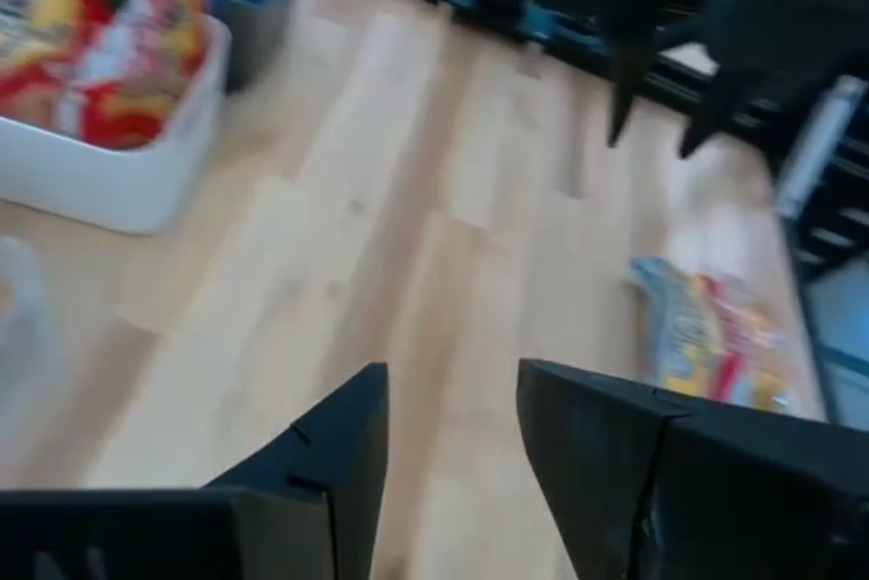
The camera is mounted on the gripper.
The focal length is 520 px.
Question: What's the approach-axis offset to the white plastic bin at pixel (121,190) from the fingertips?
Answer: 206 mm

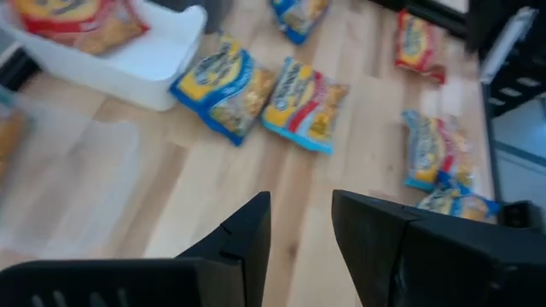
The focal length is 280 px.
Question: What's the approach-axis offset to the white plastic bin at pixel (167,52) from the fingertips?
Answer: 354 mm

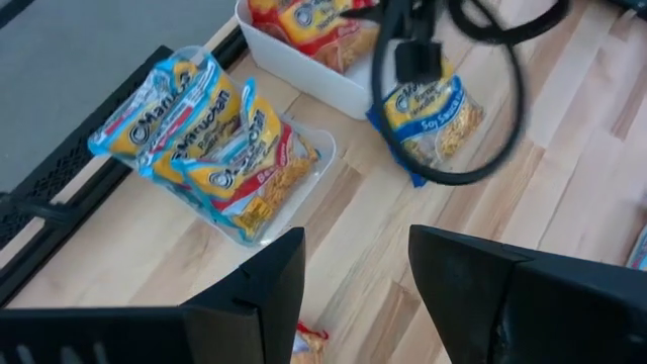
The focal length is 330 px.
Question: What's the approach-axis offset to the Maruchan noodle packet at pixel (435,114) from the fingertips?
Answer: 287 mm

